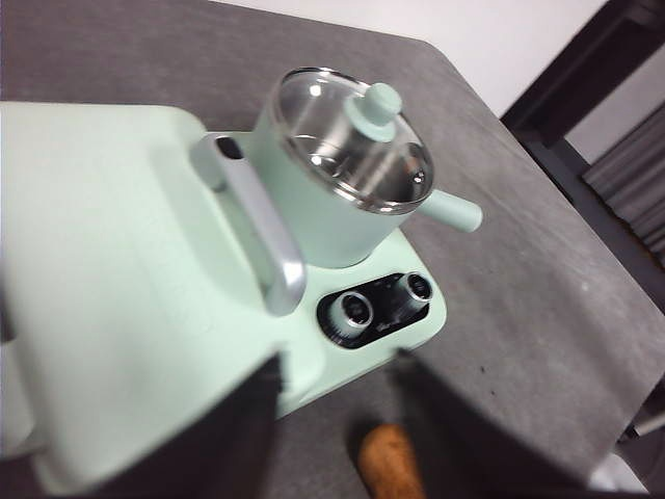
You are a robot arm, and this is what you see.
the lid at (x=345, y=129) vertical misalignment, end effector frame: up 3 centimeters
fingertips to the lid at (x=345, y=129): 29 centimeters
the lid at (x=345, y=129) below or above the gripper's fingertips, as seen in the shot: above
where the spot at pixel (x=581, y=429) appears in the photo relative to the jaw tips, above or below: below
